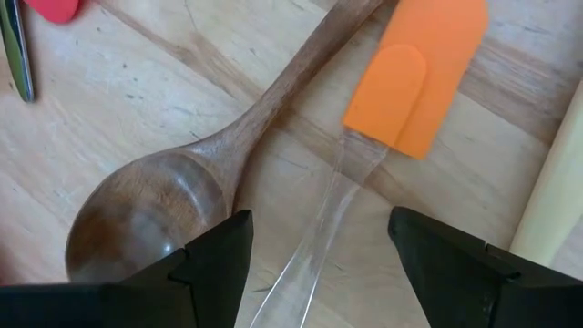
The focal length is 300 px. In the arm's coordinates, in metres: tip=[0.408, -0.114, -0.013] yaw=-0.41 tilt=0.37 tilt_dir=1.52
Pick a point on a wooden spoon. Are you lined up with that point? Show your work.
Wooden spoon: pixel (162, 199)
Where the gripper would land: (321, 218)
Gap right in the image ≈ -0.052 m
Gap up in the image ≈ 0.008 m
Image right, in the arm's axes = (cos(yaw), sin(yaw)) = (cos(-0.41), sin(-0.41)) = (0.917, -0.399)
Image up, in the arm's axes = (-sin(yaw), cos(yaw)) = (0.399, 0.917)
Move = gap right × image right + gap up × image up = -0.052 × (0.917, -0.399) + 0.008 × (0.399, 0.917) = (-0.044, 0.028) m
Target = tip + move = (0.408, -0.114) + (-0.044, 0.028) = (0.364, -0.086) m
Length of the move = √((-0.044)² + 0.028²) = 0.052 m
Lined up (within 0.02 m)? 0.052 ≥ 0.02, so no
